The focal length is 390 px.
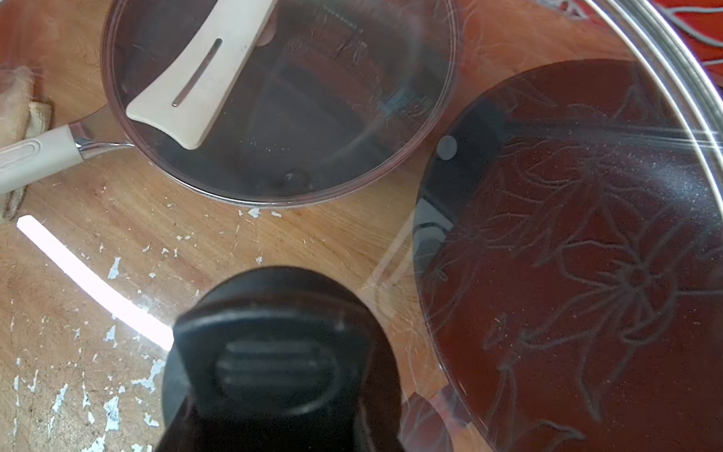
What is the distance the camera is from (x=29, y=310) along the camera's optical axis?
0.312 metres

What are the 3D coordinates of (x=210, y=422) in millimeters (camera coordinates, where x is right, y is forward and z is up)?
(-29, 75, -35)

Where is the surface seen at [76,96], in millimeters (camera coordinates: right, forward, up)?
(-315, 366, 132)

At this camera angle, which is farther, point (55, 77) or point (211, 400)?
point (55, 77)

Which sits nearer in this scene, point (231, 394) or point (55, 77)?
point (231, 394)

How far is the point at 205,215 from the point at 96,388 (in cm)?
16.5

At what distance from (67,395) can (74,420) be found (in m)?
0.020

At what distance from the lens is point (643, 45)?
126 millimetres

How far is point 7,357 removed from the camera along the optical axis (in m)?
0.301

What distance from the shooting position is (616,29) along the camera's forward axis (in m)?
0.125

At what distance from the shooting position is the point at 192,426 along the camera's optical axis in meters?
0.075

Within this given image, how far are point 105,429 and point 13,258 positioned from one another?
0.573 feet

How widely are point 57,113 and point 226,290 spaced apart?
43.2 centimetres

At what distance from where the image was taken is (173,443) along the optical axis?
0.072 m

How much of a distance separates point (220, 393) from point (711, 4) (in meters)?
0.556

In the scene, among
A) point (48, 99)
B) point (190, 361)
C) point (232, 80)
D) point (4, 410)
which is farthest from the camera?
point (48, 99)

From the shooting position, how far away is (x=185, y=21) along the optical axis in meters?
0.262

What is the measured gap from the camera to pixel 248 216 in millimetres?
365

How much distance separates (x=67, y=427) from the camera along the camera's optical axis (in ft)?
0.979

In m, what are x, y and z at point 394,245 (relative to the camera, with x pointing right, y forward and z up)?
(0.026, 0.377, -0.014)

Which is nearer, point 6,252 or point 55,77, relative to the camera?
point 6,252

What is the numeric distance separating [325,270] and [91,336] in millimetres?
216

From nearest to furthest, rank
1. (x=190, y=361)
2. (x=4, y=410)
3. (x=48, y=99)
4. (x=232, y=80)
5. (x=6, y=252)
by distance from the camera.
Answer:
(x=190, y=361) → (x=232, y=80) → (x=4, y=410) → (x=6, y=252) → (x=48, y=99)
